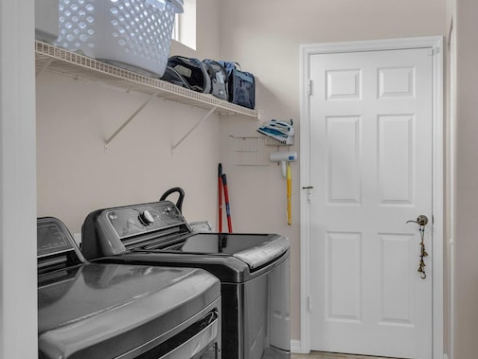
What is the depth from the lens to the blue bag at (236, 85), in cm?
357.5
